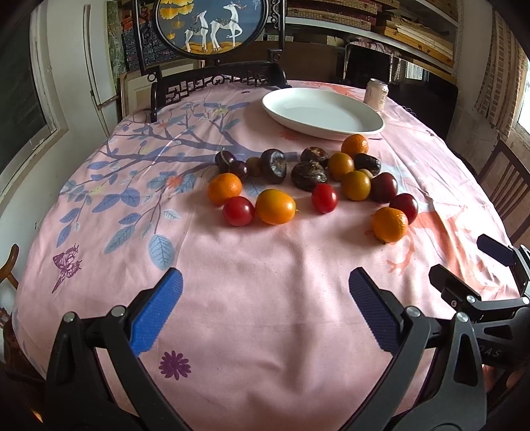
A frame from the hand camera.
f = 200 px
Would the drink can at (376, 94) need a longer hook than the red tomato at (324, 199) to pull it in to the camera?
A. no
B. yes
B.
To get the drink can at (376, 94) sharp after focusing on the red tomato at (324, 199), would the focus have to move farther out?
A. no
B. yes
B.
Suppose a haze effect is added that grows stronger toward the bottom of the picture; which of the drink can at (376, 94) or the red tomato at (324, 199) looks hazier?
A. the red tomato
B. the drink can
A.
